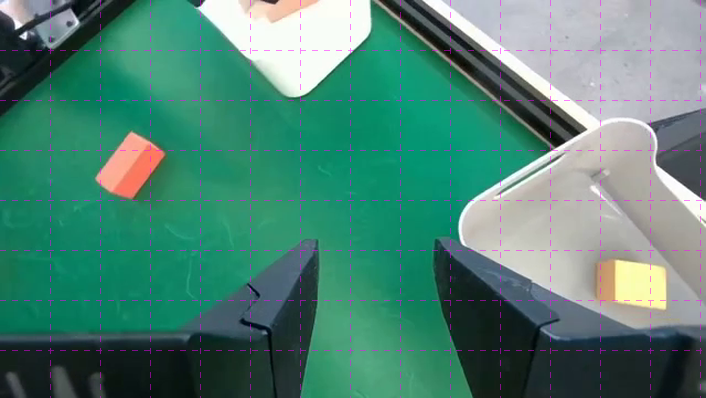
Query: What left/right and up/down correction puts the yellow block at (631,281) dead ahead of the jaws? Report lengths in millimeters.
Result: right 182 mm, down 84 mm
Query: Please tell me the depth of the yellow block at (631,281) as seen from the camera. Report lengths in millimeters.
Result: around 244 mm
